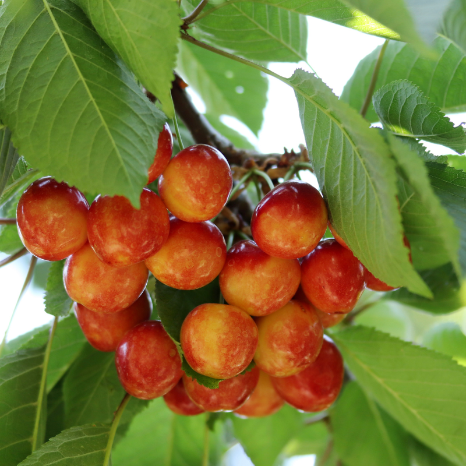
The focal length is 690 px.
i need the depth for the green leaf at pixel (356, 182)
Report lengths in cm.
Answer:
19.1 centimetres
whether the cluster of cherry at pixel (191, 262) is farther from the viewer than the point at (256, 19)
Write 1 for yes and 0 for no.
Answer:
0
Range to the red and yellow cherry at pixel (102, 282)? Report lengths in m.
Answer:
0.206 metres
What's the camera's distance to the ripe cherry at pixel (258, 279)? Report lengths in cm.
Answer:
20.6 centimetres
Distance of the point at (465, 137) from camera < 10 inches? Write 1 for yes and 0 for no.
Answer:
1
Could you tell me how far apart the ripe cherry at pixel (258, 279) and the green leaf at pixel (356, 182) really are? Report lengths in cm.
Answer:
4.1 centimetres
